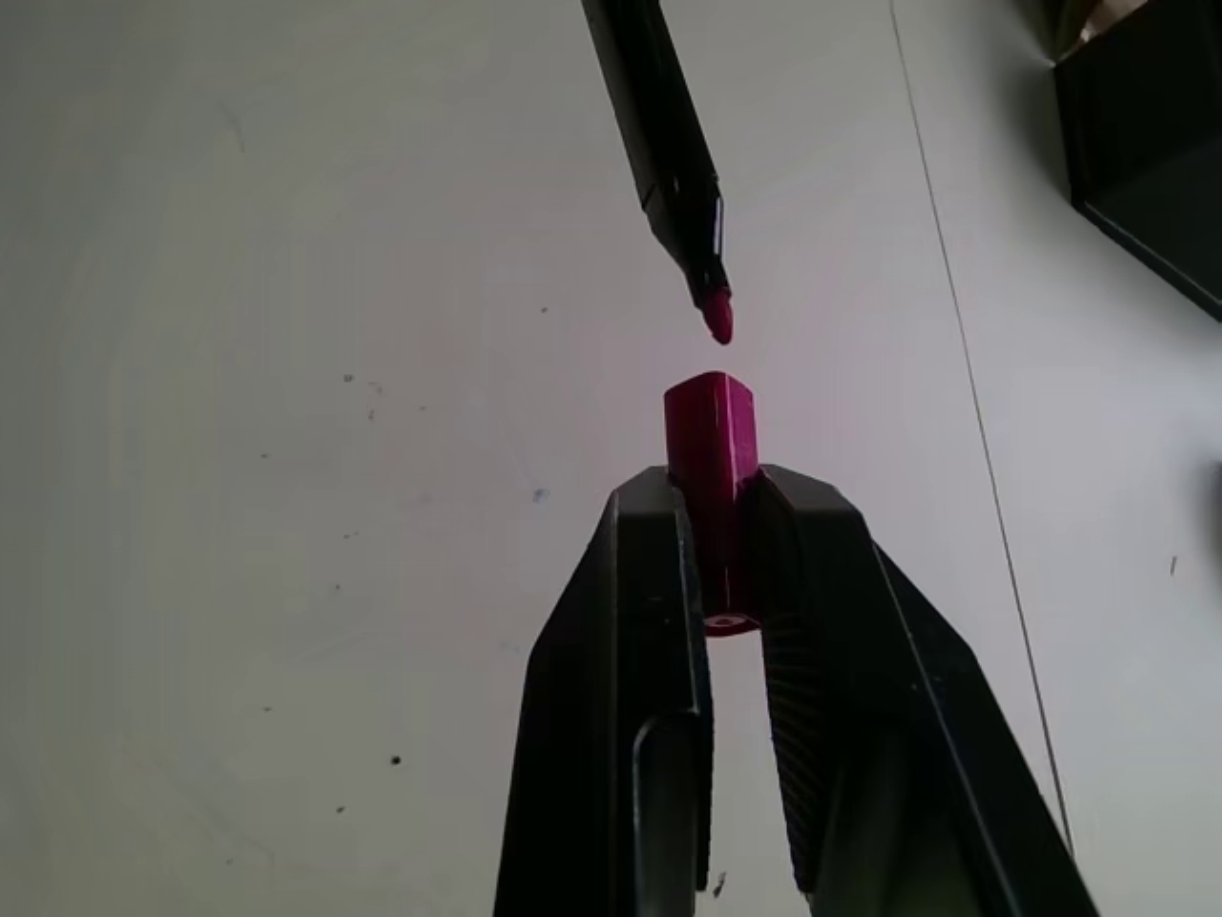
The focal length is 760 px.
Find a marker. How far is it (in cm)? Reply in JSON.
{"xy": [657, 144], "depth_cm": 10.1}
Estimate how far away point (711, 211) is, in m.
0.098
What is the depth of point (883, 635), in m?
0.065
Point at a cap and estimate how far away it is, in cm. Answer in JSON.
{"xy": [713, 447], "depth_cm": 9.7}
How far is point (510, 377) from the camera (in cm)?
19.6
